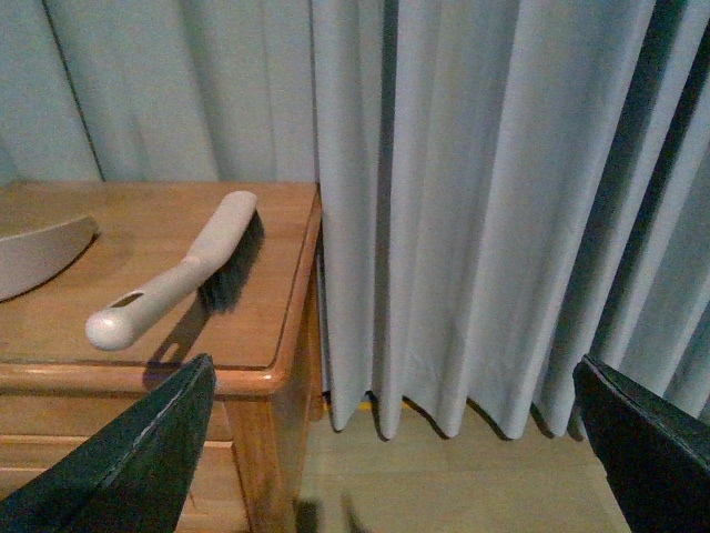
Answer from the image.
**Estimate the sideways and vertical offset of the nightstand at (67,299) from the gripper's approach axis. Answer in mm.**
283 left, 162 down

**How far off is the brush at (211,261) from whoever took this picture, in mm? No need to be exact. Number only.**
380

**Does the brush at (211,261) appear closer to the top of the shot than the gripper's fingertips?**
yes

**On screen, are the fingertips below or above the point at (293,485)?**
above

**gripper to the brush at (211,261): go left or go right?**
left

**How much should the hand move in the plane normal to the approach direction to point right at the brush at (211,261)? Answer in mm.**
133 left, 113 down

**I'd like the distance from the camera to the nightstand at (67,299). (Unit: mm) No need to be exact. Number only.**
417

